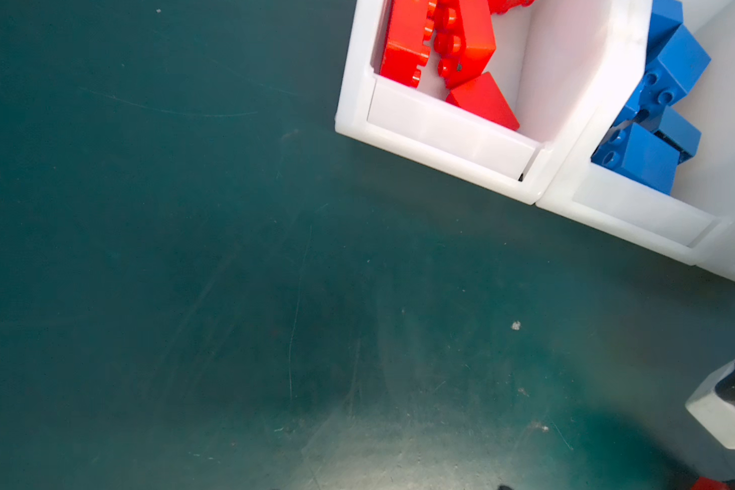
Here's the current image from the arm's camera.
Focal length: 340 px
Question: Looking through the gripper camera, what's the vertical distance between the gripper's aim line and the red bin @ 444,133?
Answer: Up by 3.0 inches

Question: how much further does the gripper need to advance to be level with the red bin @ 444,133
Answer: 5.1 inches

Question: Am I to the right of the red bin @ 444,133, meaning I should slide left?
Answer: Nope

